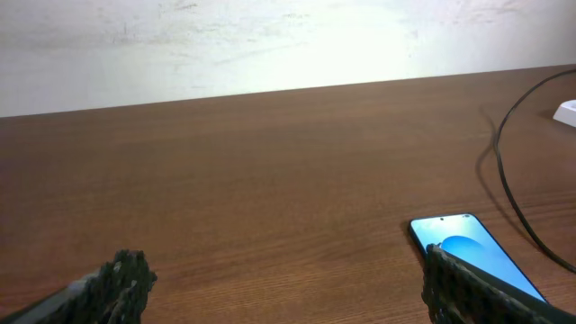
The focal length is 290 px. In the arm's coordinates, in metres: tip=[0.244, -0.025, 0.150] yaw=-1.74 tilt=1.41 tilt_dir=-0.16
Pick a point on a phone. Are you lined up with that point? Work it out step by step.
Phone: pixel (456, 232)
Going straight down, the gripper lands: below the picture
Gap right in the picture ≈ 0.169 m
Gap up in the picture ≈ 0.143 m
Picture right, in the arm's axes = (cos(yaw), sin(yaw)) = (cos(-1.74), sin(-1.74)) = (-0.168, -0.986)
Picture up, in the arm's axes = (-sin(yaw), cos(yaw)) = (0.986, -0.168)
Move = gap right × picture right + gap up × picture up = 0.169 × (-0.168, -0.986) + 0.143 × (0.986, -0.168) = (0.113, -0.191) m
Goal = tip + move = (0.244, -0.025) + (0.113, -0.191) = (0.357, -0.216) m
Distance to move = √(0.113² + (-0.191)²) = 0.222 m
Lined up (within 0.02 m)? 0.222 ≥ 0.02, so no
